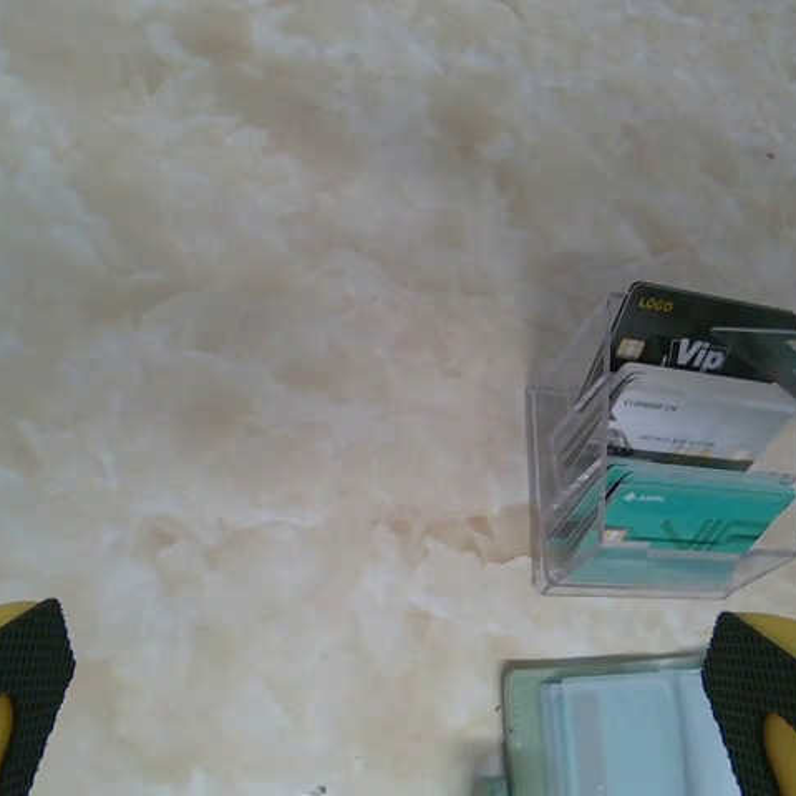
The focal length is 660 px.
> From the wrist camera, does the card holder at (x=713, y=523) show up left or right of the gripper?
right
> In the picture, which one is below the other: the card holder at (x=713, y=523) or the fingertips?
the fingertips
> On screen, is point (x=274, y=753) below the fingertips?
yes
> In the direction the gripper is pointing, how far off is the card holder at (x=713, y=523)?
157 millimeters
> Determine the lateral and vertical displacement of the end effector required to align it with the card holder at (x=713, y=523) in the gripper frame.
138 millimeters right, 95 millimeters down
